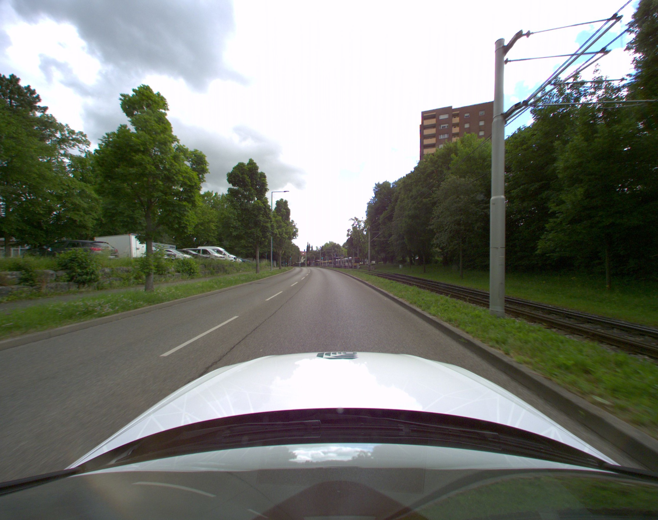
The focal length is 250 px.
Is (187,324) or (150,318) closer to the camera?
(187,324)

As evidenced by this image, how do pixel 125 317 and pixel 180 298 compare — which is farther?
pixel 180 298

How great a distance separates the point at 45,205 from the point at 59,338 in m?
29.0

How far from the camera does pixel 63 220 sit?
991 inches

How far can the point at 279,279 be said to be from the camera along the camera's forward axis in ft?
70.5

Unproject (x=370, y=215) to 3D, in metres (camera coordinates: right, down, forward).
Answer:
(9.52, -10.80, 63.22)

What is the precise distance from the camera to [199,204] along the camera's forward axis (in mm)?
10567

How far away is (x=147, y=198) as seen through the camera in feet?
31.7

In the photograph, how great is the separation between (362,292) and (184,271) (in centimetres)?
1412

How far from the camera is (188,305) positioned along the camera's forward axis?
898 cm

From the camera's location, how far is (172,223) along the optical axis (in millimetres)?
9522

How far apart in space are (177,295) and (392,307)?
861 centimetres

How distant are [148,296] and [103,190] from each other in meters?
4.06

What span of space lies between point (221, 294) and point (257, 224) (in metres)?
11.8

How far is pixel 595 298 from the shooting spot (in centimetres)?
1049

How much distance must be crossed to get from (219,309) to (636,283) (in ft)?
68.4

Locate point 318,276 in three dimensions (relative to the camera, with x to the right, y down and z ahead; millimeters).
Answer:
(-1460, 1785, 24180)

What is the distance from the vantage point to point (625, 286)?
13.3 metres

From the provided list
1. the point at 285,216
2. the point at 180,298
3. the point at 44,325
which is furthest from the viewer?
the point at 285,216

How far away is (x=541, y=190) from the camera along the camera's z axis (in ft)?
58.1

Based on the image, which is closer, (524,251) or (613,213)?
(613,213)

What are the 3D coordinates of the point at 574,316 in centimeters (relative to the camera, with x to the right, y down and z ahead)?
(756, 180, 772)

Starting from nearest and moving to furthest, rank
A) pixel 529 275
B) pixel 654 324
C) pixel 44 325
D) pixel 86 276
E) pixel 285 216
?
pixel 44 325, pixel 654 324, pixel 86 276, pixel 529 275, pixel 285 216
